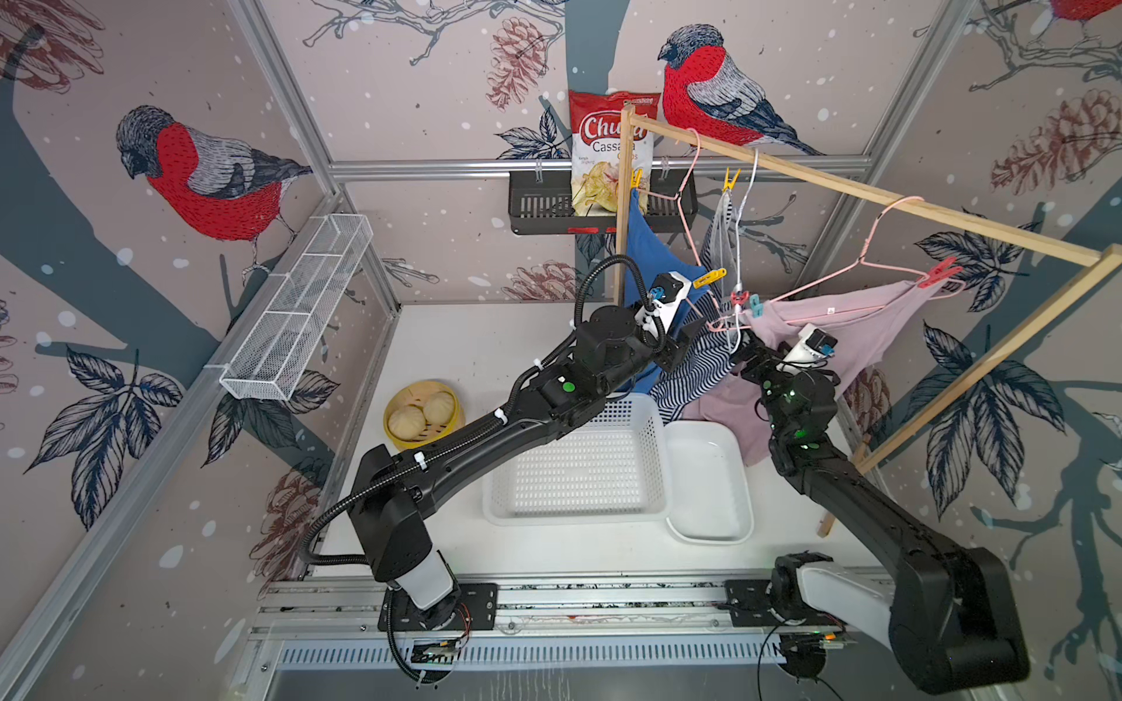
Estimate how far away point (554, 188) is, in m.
0.94
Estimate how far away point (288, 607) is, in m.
0.77
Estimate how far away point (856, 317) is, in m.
0.71
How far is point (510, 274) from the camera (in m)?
1.23
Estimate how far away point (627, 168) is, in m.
0.74
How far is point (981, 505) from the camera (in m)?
0.73
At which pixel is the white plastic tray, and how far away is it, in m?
(705, 495), 0.879 m
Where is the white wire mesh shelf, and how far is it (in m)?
(266, 364), 0.708 m
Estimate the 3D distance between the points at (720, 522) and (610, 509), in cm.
21.9
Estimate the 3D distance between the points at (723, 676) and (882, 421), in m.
0.64
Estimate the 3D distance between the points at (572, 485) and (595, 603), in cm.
21.5
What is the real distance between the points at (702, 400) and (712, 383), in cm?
16.7
